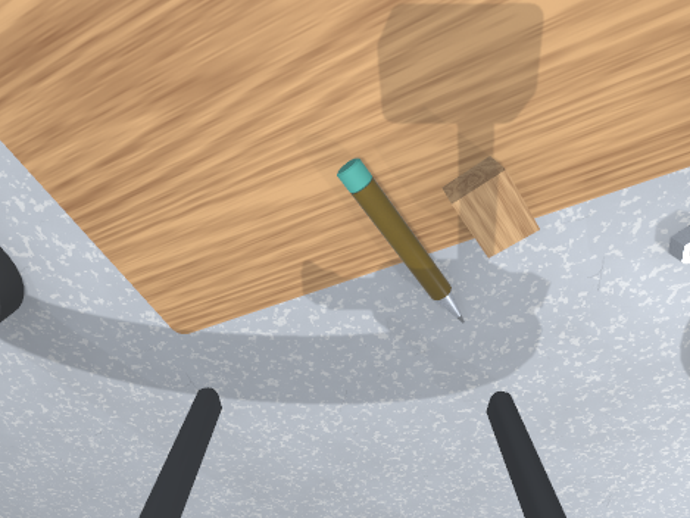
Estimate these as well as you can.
[request] I'd like the distance from the camera to the spot at (114, 512). [centimetres]
[reply] 40.4 cm.
[request] From where this photo was taken, how far away is the spot at (583, 153) (centimetres)?
[reply] 17.1 cm.
[request] Can you tell how far the marker near (397, 233) is from the camera (centimetres)?
[reply] 18.3 cm.
[request] Which is nearer to us in this shot, the spot at (414, 321) or the spot at (190, 2)?
[reply] The spot at (190, 2).
[request] Along the viewing direction, how far away is the block near (490, 206) (centimetres)?
[reply] 16.4 cm.
[request] i need the depth for the spot at (52, 86)
[centimetres]
[reply] 16.4 cm.
